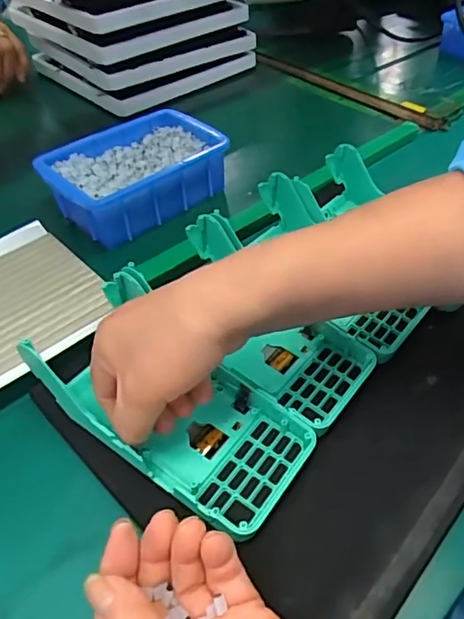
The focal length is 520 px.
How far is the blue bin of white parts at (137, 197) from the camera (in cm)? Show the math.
Edge pixels: (58, 208), (228, 141)
True size ~ 16.6 cm
Size in the image = sqrt((228 - 58)**2 + (208 - 141)**2) = 183 px
Distance from the camera = focal length * true size / size in the image = 520 * 16.6 / 183 = 47.2 cm
